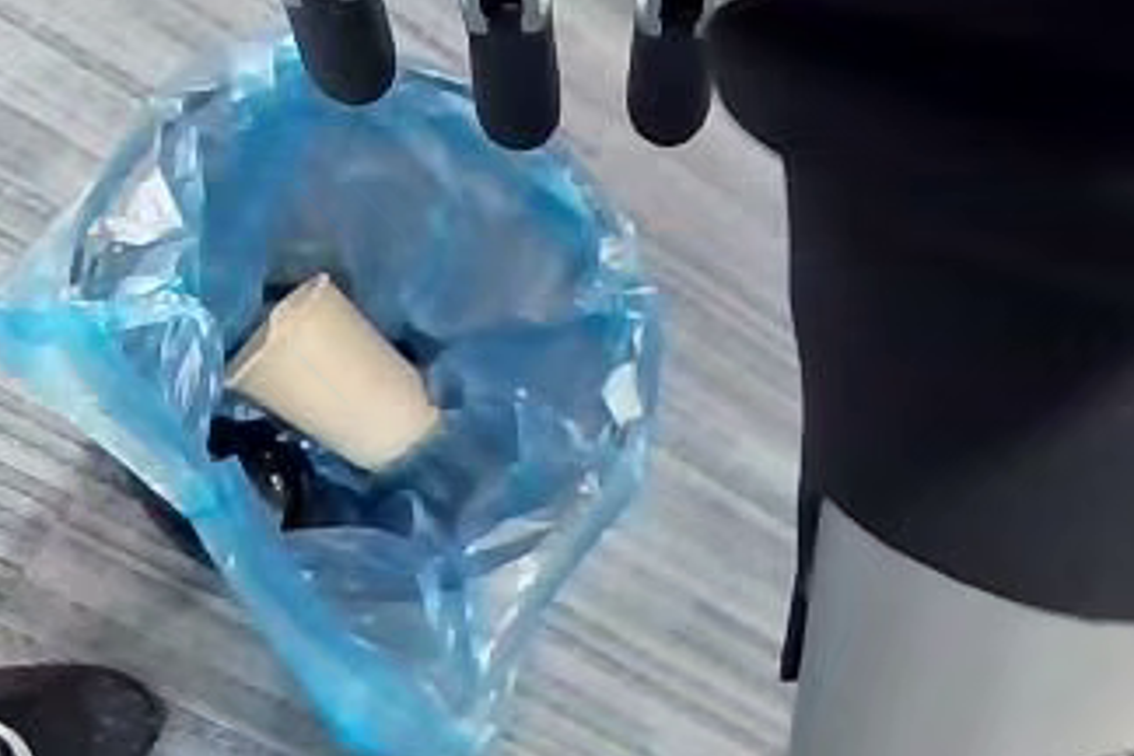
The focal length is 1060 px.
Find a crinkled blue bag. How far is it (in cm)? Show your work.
Location: (495, 603)
Endpoints: (145, 110), (569, 576)
Size in the image = √((569 - 145)² + (576 - 110)²) = 630 px
Actual size ≈ 28.2 cm
Depth = focal length · actual size / size in the image = 1060 · 28.2 / 630 = 47.4 cm
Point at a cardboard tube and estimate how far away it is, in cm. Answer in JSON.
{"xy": [348, 376], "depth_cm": 51.5}
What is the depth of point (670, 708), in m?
0.72
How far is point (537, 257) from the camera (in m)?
0.57
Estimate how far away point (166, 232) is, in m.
0.46
